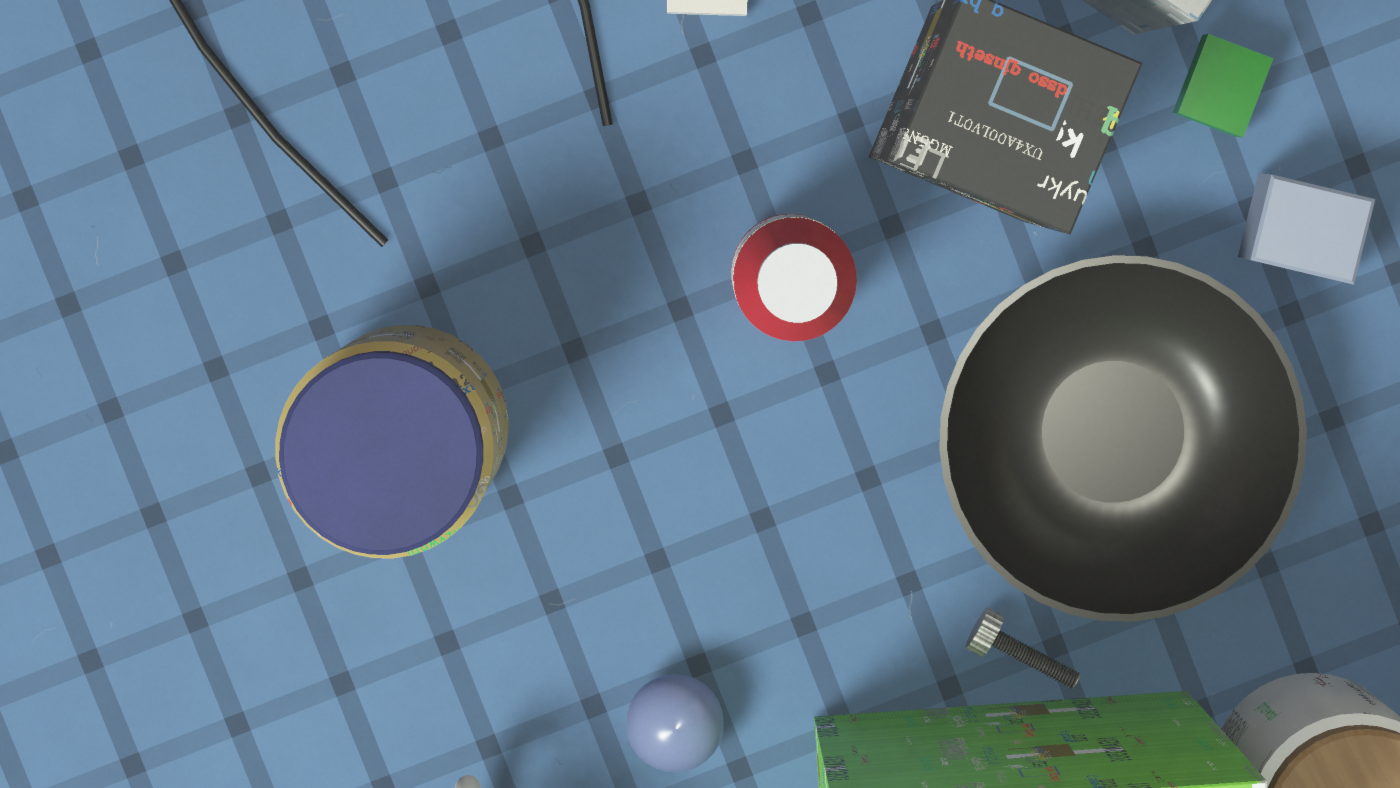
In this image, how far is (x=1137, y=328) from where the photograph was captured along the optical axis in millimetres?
1600

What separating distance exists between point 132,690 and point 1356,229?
1.747 feet

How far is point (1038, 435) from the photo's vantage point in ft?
5.27

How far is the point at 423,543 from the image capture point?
1.46m

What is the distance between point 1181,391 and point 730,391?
18.4 cm

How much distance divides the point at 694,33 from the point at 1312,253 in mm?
265

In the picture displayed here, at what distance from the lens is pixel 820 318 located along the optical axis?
59.58 inches

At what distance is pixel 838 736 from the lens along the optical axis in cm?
156.0

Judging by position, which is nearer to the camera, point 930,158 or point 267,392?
point 930,158

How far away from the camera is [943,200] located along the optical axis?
160.3cm

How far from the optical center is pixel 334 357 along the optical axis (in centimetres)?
147.5

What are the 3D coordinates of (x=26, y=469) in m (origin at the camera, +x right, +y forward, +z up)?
(-0.276, 1.610, -0.031)

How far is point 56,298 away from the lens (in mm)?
1605

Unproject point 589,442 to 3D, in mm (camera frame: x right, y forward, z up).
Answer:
(-45, 1610, -20)

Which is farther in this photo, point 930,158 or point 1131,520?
point 1131,520

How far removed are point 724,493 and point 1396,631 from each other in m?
0.28
